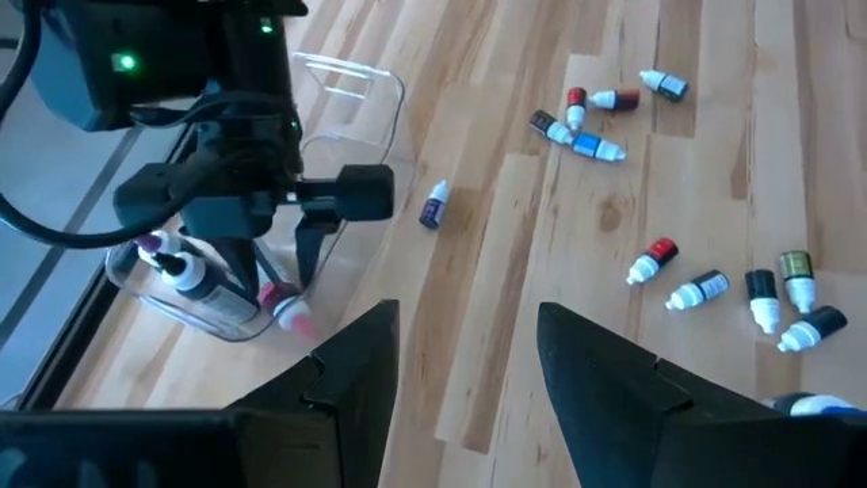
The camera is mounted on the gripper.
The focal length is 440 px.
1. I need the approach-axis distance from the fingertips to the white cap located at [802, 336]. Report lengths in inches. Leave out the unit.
7.2
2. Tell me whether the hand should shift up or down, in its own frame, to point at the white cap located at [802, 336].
down
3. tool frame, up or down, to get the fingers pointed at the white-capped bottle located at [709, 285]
down
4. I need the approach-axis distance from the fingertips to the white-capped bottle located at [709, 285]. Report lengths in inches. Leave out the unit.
8.5
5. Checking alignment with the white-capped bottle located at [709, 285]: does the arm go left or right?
right
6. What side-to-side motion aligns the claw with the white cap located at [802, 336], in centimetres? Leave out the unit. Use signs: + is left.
-25.9
